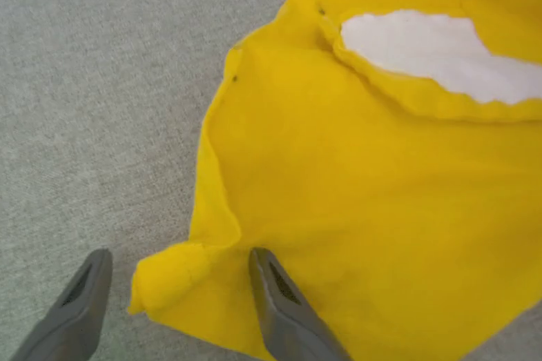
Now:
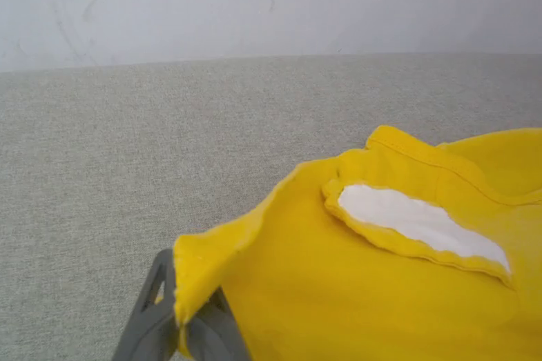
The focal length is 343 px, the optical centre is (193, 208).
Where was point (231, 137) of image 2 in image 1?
[92, 25]
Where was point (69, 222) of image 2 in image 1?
out of view
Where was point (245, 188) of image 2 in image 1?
[113, 111]
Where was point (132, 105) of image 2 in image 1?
out of view
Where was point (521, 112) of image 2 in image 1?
out of view
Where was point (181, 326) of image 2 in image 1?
on the gripper
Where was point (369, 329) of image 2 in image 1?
hidden
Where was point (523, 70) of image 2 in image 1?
out of view
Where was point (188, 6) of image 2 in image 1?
out of view
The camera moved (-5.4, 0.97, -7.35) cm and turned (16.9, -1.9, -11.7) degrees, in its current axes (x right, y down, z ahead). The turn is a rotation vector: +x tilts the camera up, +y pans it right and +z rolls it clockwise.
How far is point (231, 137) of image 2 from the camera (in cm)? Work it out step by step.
Same point in image 1: (92, 25)
Lens distortion: small
Corrected for the turn = (92, 25) rotated by (-16.9, 1.9, 11.7) degrees = (139, 127)
Shift in x = 139 − 231 = -92 px
Pixels from centre = 139 − 193 = -54 px
Depth = (focal length × move right − pixels from centre × move ahead) ÷ shift = (343 × (-5.4) − (-54) × (-7.35)) ÷ (-92) = (-1852.2 − 396.9) ÷ (-92) = -2249.1 ÷ (-92) = 24.4 cm
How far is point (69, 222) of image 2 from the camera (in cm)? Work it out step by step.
Same point in image 1: out of view, so can't triangulate
Estimated depth ≈ 19.5 cm
